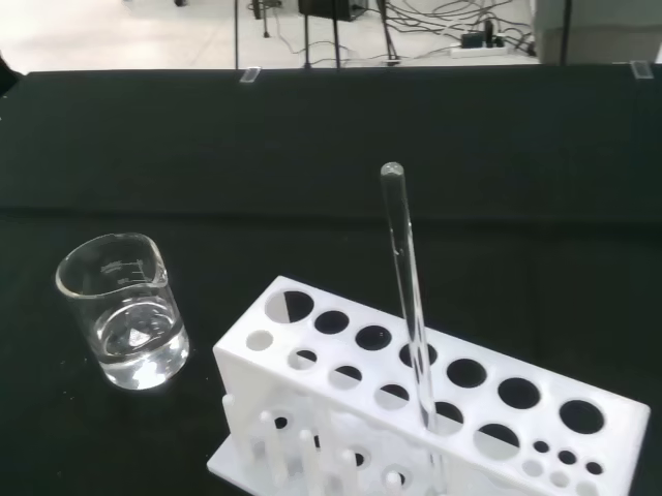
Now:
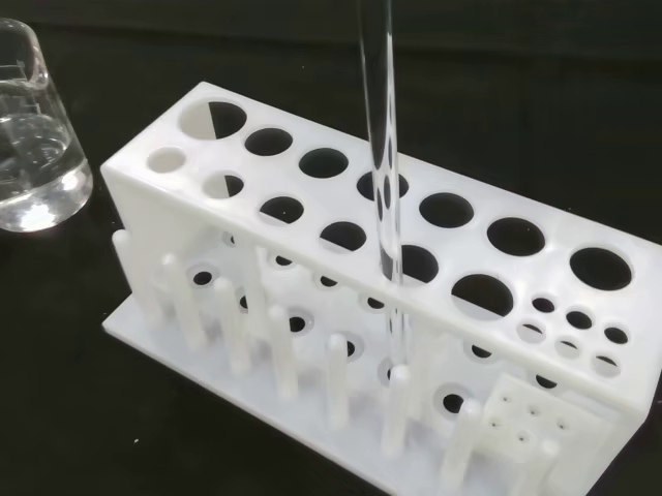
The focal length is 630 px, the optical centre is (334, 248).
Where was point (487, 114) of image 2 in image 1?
[498, 272]
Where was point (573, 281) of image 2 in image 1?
[562, 427]
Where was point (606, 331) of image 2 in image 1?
[587, 465]
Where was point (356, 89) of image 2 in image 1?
[390, 255]
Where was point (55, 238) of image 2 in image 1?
[162, 393]
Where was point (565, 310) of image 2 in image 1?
[557, 450]
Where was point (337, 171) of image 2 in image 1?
[384, 343]
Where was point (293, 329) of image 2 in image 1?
[357, 465]
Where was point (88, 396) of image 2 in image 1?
out of view
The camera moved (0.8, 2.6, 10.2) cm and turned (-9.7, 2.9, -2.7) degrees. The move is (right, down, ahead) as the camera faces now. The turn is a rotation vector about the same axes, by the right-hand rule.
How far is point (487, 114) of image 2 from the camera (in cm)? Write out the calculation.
Same point in image 1: (498, 272)
Lens distortion: small
Corrected for the turn = (498, 272) rotated by (9.7, -2.9, 2.7) degrees = (467, 172)
Shift in y = 172 − 114 = 58 px
Pixels from centre = 172 − 248 = -76 px
Depth = (focal length × move down − pixels from centre × move ahead) ÷ shift = (630 × 2.6 − (-76) × 10.2) ÷ 58 = (1638 − (-775.2)) ÷ 58 = 2413.2 ÷ 58 = 41.6 cm
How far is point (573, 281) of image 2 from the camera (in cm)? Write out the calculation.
Same point in image 1: (562, 427)
Lens distortion: small
Corrected for the turn = (562, 427) rotated by (9.7, -2.9, 2.7) degrees = (514, 323)
Shift in x = 514 − 573 = -59 px
Pixels from centre = 514 − 334 = 180 px
Depth = (focal length × move right − pixels from centre × move ahead) ÷ shift = (630 × 0.8 − 180 × 10.2) ÷ (-59) = (504 − 1836) ÷ (-59) = -1332 ÷ (-59) = 22.6 cm
